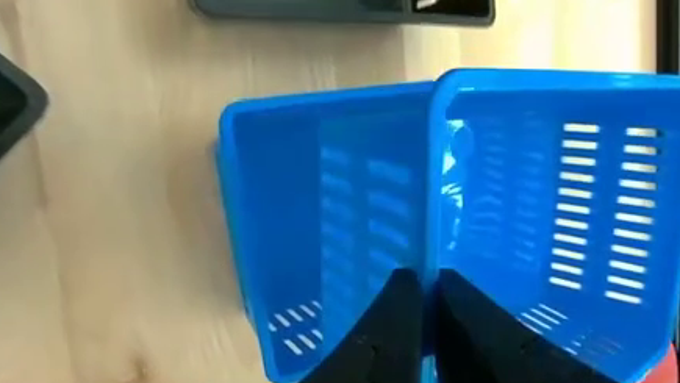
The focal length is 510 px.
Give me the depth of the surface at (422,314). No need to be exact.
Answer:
The surface at (422,314) appears at a camera distance of 8 cm.
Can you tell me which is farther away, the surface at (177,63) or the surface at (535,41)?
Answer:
Between the surface at (177,63) and the surface at (535,41), the greater distance from the camera belongs to the surface at (535,41).
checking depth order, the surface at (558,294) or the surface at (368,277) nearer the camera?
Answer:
Between the surface at (558,294) and the surface at (368,277), the one closer to the camera is the surface at (368,277).
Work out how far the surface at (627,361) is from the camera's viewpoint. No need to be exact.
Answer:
The surface at (627,361) lies at roughly 19 cm from the camera.
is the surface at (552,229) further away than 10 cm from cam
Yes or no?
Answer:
Yes.
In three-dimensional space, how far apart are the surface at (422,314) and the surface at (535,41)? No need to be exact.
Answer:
The vector from the surface at (422,314) to the surface at (535,41) has a length of 32 cm.
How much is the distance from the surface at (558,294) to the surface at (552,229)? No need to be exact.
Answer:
The segment joining the surface at (558,294) and the surface at (552,229) has a length of 3 cm.
